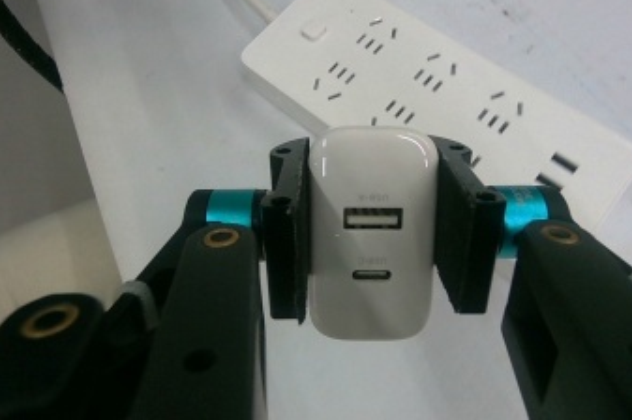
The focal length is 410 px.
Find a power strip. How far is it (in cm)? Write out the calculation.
Position in the image: (351, 64)
Opposite edges: (272, 22), (605, 213)
Size in pixels = sqrt((605 - 272)**2 + (213 - 22)**2) = 384 px
Physical size ~ 21.2 cm
Depth = focal length * physical size / size in pixels = 410 * 21.2 / 384 = 22.6 cm
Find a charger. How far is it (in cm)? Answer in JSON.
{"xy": [374, 164], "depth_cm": 9.0}
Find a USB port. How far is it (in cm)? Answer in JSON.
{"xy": [362, 218], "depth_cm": 9.0}
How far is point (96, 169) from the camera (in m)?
0.268
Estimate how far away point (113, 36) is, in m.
0.305
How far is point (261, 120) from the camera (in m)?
0.265
